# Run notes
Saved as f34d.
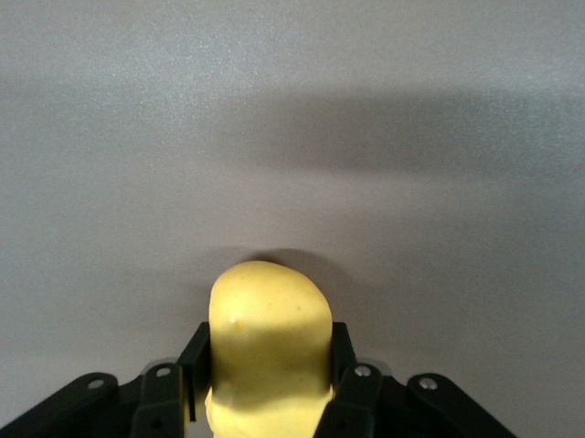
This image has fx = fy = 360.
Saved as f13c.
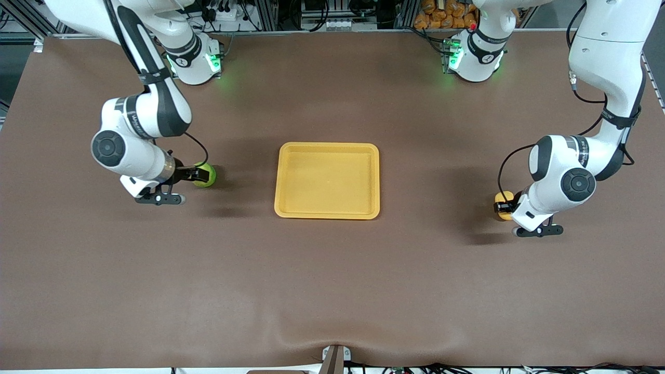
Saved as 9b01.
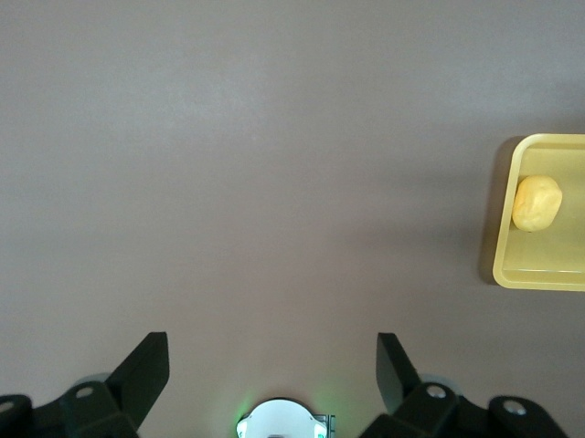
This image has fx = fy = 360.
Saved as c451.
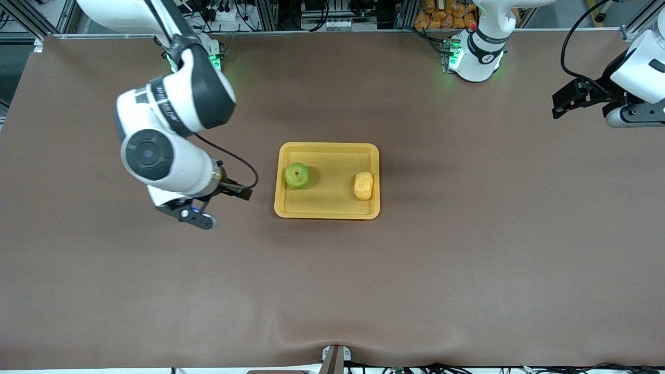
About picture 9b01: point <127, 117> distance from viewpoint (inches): 23.9
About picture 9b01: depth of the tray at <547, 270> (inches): 24.2
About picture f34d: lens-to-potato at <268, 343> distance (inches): 5.2
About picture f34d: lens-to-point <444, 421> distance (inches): 3.6
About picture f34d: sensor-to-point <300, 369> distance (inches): 5.3
